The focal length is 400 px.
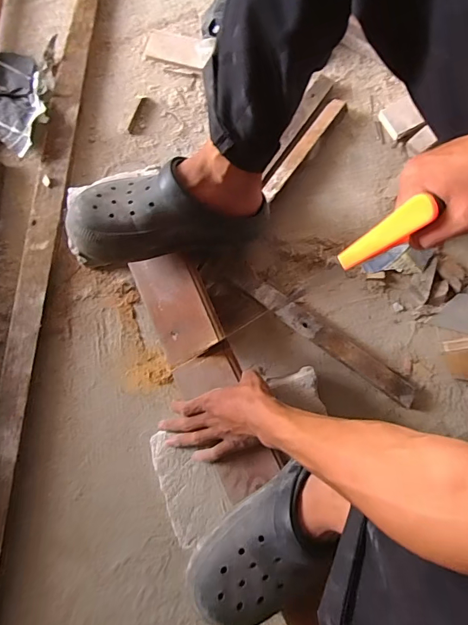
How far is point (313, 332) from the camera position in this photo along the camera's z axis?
24.23 inches

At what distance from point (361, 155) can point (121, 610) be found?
0.796m

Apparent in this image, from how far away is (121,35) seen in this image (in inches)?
28.38

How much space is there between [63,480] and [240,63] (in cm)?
62.0

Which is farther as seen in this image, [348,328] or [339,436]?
[348,328]

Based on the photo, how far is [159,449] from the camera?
22.61 inches

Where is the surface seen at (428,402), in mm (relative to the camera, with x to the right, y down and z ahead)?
(300, 135, 616)

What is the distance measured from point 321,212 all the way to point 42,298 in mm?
475

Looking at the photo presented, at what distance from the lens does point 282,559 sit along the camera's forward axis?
458mm

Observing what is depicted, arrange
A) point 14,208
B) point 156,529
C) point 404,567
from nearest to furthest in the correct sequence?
point 404,567
point 156,529
point 14,208

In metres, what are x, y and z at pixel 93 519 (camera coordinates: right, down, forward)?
(-0.205, 0.300, 0.639)

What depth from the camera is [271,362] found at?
2.109 feet

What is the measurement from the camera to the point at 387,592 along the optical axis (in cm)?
32.6

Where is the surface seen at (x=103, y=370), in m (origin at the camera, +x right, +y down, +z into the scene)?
(-0.203, 0.087, 0.660)

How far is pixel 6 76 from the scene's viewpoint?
2.330ft

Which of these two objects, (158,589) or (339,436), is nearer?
(339,436)

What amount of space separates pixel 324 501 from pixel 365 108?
62.3 cm

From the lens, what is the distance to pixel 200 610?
1.507 feet

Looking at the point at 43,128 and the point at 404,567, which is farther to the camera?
the point at 43,128

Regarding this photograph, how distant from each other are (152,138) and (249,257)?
0.276 meters

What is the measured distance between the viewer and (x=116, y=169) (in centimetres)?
69.5

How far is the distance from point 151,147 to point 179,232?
26.0 cm

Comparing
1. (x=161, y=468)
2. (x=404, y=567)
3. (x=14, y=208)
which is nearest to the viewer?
(x=404, y=567)
